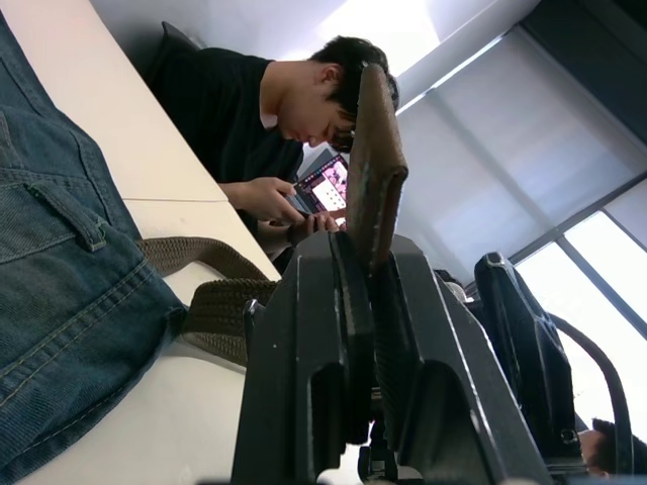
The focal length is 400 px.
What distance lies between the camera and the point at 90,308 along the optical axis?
209 millimetres

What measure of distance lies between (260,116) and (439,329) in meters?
0.887

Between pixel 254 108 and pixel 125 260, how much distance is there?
0.692 meters

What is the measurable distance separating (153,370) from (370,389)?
224 millimetres

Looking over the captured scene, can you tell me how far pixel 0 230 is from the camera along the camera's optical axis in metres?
0.190

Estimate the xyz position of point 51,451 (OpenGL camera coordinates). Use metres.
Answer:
(-0.114, -0.088, -0.164)

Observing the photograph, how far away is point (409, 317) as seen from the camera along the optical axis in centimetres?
6.1

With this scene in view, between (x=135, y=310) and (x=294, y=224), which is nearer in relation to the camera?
(x=135, y=310)

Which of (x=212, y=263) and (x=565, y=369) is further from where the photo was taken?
(x=212, y=263)

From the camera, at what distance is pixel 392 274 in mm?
69

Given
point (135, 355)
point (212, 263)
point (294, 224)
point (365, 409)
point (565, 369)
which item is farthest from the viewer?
point (294, 224)

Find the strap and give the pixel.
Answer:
(373, 167)

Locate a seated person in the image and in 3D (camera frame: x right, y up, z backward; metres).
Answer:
[268,132], at (-0.128, 0.252, -0.925)

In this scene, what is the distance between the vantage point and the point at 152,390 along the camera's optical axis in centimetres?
23.9

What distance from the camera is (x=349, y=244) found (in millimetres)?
78

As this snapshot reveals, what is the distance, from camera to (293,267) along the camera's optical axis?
0.073 metres

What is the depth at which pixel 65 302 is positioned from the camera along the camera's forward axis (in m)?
0.198

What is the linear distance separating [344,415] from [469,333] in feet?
0.079

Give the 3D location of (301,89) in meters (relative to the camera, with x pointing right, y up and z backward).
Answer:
(-0.048, 0.337, -0.883)
